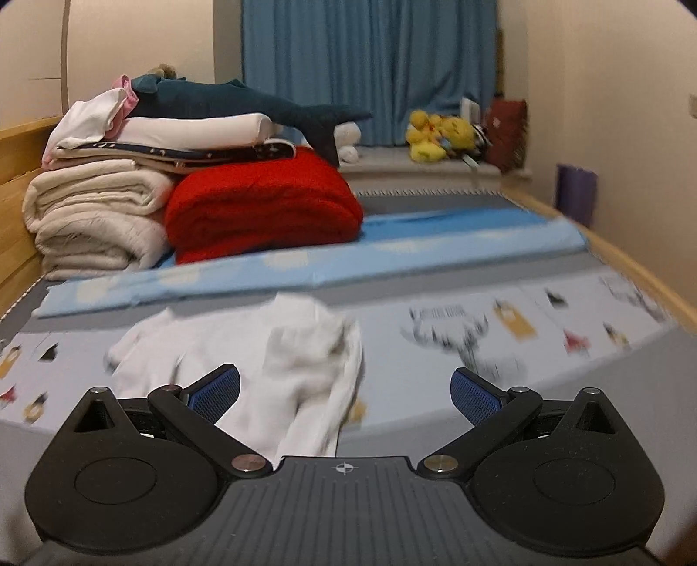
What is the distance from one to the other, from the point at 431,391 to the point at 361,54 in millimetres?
1919

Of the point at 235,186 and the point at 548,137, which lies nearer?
the point at 235,186

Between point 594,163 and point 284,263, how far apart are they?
143.7cm

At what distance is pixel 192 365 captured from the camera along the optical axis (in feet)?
1.73

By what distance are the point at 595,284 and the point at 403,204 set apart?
774 mm

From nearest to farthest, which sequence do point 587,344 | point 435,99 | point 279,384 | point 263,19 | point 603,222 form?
point 279,384, point 587,344, point 603,222, point 263,19, point 435,99

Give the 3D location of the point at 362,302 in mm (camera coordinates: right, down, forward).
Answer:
(35, 22, 696)

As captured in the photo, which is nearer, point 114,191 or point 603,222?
point 114,191

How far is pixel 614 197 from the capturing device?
3.353 ft

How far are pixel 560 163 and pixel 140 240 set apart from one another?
1.75 m

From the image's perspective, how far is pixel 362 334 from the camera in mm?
606

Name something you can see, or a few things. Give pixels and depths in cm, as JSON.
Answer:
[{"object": "red blanket", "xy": [262, 205], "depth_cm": 81.7}, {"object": "garment", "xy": [283, 370], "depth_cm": 44.5}, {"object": "plush shark", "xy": [244, 105], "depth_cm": 85.4}]

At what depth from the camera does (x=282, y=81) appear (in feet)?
5.18

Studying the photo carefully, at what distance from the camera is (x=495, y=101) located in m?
1.34

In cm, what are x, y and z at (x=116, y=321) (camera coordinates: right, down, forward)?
(-55.1, 7.1, 63.8)

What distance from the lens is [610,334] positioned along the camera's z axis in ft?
1.77

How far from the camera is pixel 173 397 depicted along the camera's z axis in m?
0.08

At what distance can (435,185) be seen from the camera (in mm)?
1396
